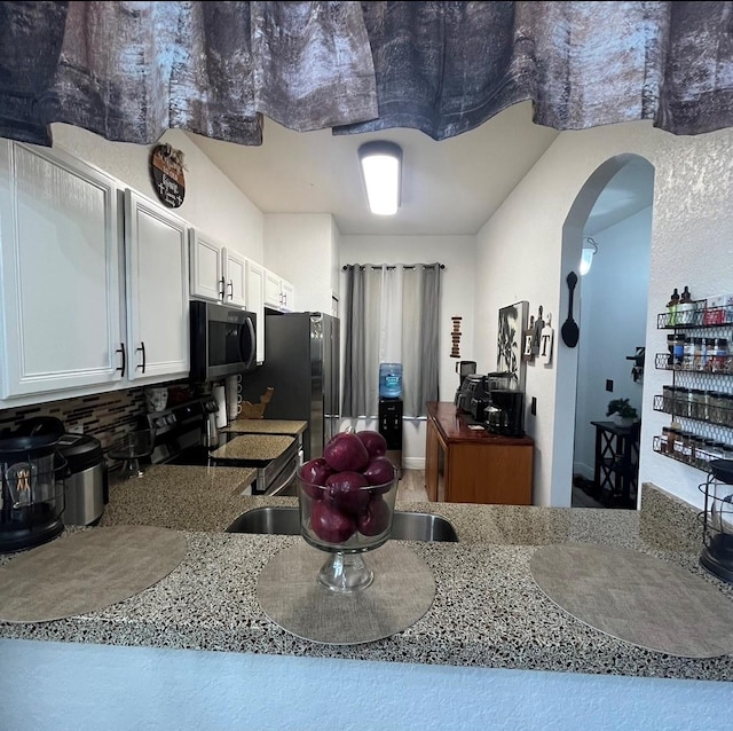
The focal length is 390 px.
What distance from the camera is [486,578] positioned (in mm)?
837

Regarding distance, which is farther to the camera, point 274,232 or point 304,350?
point 274,232

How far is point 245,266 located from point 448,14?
2.17 meters

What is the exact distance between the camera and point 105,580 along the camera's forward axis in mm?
816

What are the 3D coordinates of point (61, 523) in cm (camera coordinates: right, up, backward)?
(-82, -42, -104)

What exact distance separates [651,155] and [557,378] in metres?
1.14

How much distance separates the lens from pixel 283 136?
7.45 ft

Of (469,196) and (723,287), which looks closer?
(723,287)

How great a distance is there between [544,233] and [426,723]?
2.47m

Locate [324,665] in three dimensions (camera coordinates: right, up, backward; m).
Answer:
(-0.08, -0.58, -0.75)

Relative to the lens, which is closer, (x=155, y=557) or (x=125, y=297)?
(x=155, y=557)

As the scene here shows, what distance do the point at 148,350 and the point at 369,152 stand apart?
1.79m

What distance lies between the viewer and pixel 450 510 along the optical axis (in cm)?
138

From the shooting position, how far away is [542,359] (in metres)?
2.40

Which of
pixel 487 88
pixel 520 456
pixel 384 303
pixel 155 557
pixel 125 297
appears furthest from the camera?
pixel 384 303

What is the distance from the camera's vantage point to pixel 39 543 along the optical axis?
96cm

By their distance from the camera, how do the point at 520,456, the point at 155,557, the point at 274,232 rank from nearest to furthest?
1. the point at 155,557
2. the point at 520,456
3. the point at 274,232

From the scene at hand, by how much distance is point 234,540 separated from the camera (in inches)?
39.2

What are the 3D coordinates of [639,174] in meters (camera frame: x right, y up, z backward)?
(1.83, 1.28, -2.59)

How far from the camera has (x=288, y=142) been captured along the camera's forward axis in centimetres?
235

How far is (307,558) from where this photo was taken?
91 cm

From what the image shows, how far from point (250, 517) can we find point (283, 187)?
263cm

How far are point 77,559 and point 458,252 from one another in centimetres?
436
